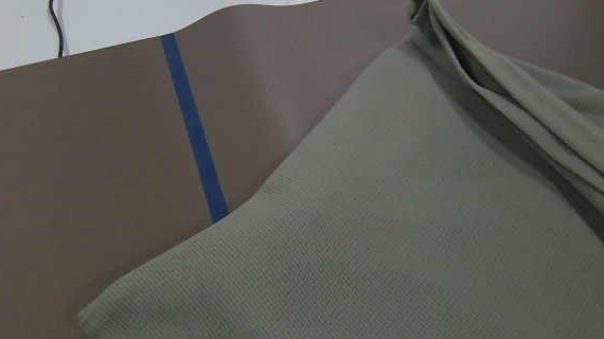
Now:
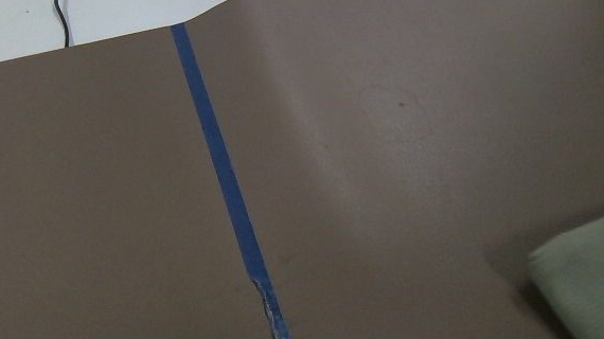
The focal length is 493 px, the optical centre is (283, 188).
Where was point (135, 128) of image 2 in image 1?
[123, 142]
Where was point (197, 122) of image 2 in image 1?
[185, 136]
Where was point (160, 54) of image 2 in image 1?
[150, 65]
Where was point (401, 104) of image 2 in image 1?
[391, 118]
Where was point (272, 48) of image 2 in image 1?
[263, 59]
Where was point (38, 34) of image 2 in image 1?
[32, 40]
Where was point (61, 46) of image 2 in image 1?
[55, 53]
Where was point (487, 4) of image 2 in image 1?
[482, 14]
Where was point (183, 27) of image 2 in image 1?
[174, 37]
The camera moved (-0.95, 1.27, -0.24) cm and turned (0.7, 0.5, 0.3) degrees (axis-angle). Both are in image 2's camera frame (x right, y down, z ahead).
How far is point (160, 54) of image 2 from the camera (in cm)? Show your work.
Same point in image 1: (150, 65)
Lens distortion: small
With the camera's turn undone = (150, 65) rotated by (-0.7, -0.5, -0.3) degrees = (145, 72)
Shift in y = 72 - 54 = 18 px
Pixels from centre = 72 - 188 = -116 px
Depth = (focal length * move down - pixels from centre * move ahead) / shift = (493 * 1.27 - (-116) * (-0.24)) / 18 = (626.11 - 27.84) / 18 = 598.27 / 18 = 33.2 cm
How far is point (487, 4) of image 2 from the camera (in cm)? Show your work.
Same point in image 1: (482, 14)
Lens distortion: small
With the camera's turn undone = (482, 14) rotated by (-0.7, -0.5, -0.3) degrees = (475, 20)
Shift in y = 20 - 4 = 16 px
Pixels from centre = 20 - 188 = -168 px
Depth = (focal length * move down - pixels from centre * move ahead) / shift = (493 * 1.27 - (-168) * (-0.24)) / 16 = (626.11 - 40.32) / 16 = 585.79 / 16 = 36.6 cm
